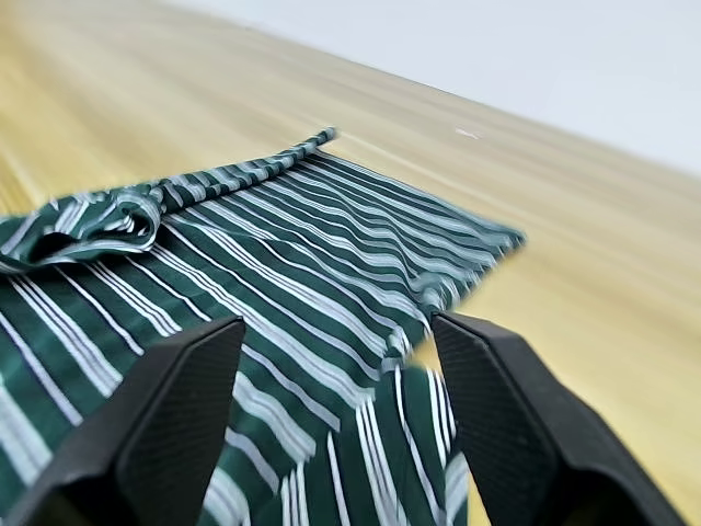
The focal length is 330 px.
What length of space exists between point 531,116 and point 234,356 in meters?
0.613

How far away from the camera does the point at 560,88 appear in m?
0.499

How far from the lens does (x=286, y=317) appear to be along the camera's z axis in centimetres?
17.7

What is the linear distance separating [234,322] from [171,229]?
6.04 inches

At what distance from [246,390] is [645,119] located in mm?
598

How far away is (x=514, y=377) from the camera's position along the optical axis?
60 mm

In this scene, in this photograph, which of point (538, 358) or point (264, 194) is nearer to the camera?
point (538, 358)

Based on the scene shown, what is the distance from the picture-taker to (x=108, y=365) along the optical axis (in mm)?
143

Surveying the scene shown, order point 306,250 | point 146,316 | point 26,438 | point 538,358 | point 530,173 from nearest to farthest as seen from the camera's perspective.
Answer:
point 538,358
point 26,438
point 146,316
point 306,250
point 530,173

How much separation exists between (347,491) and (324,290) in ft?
0.336

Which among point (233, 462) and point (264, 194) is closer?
point (233, 462)

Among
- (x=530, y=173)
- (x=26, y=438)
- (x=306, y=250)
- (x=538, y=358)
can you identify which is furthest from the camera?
(x=530, y=173)

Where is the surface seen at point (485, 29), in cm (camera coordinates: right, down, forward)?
(22.2, -40.6, 53.2)

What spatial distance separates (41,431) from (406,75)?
734 mm

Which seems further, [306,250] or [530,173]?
[530,173]

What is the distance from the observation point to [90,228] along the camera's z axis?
19.0 centimetres

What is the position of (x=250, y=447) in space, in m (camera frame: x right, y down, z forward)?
(-0.037, 0.064, 0.129)

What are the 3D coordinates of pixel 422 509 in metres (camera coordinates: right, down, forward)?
(0.027, 0.081, 0.119)

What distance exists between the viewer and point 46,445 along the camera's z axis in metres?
0.116

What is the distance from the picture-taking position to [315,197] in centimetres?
27.2

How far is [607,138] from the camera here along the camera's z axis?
0.479m

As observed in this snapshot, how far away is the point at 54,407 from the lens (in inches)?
4.98
